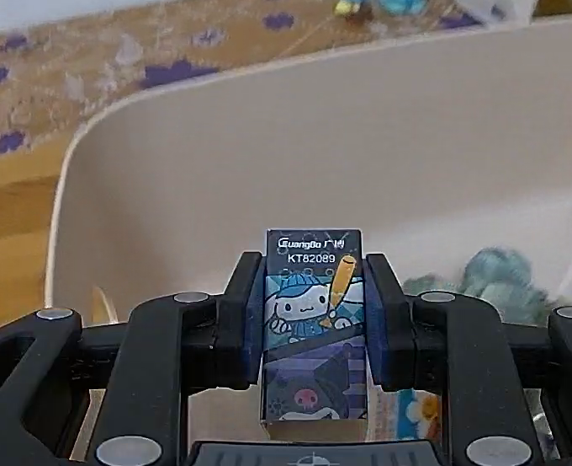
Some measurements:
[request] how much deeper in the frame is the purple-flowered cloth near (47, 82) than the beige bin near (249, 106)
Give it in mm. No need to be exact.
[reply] 214mm
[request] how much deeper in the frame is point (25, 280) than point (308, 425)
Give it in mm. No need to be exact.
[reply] 200mm
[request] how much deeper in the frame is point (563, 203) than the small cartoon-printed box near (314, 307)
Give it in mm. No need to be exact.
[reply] 198mm
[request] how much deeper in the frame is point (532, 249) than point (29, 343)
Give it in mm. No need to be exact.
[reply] 228mm
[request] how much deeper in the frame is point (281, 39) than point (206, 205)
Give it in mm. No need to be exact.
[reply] 211mm
